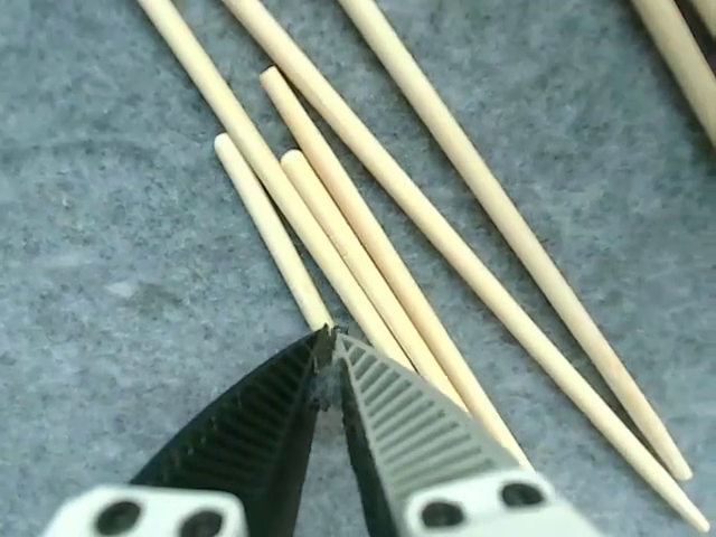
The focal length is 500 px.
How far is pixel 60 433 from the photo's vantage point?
0.14 meters

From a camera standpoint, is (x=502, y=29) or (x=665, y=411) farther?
(x=665, y=411)

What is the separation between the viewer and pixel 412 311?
12.1cm

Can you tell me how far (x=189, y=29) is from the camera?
10.6cm

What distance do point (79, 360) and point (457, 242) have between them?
9.8cm

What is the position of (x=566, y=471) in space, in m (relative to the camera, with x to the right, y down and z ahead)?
(0.056, 0.054, 0.135)

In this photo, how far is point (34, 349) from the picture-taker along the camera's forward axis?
12.7 centimetres

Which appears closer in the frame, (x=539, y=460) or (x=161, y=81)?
(x=161, y=81)

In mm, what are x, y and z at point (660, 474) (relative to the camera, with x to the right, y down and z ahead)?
(79, 54, 132)

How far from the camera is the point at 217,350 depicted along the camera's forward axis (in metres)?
0.13

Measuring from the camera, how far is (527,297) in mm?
122

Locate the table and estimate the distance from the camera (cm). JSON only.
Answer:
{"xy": [91, 247], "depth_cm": 11.9}

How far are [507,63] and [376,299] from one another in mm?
59

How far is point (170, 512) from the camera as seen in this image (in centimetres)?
7.4

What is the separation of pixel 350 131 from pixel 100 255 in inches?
2.59

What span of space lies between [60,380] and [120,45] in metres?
0.08

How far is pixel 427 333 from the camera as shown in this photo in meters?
0.12
